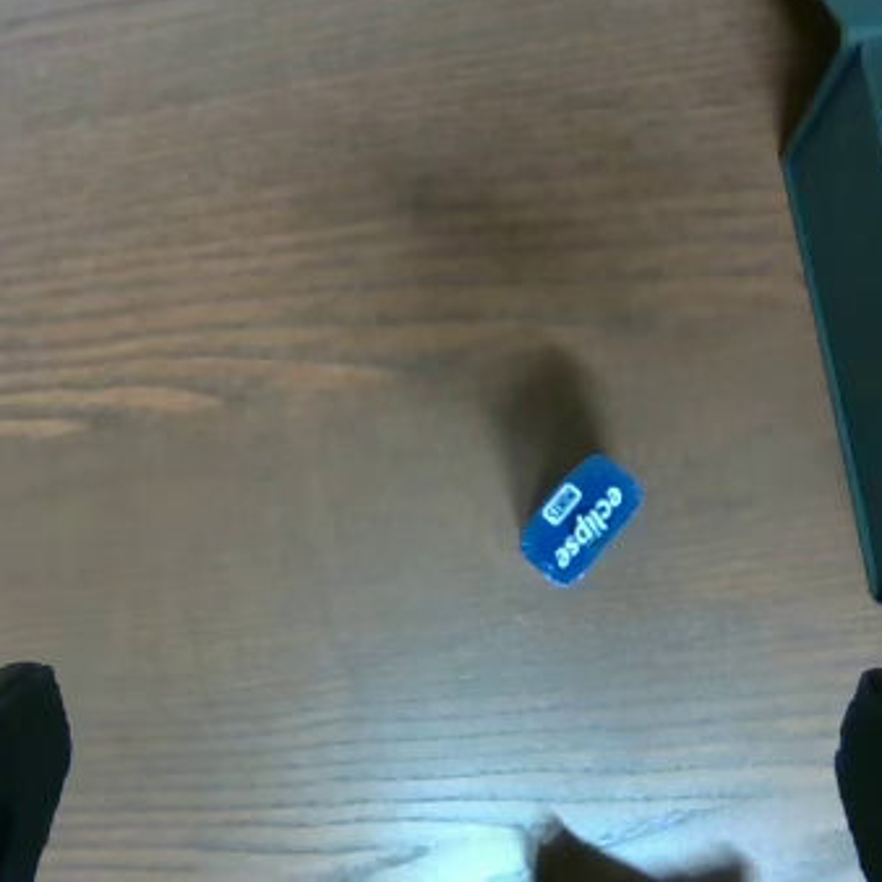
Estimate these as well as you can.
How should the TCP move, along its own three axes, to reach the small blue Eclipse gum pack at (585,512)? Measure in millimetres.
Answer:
You'd move 42 millimetres right, 65 millimetres down and 142 millimetres forward.
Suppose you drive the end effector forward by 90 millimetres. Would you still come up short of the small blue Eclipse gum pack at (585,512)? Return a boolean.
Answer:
true
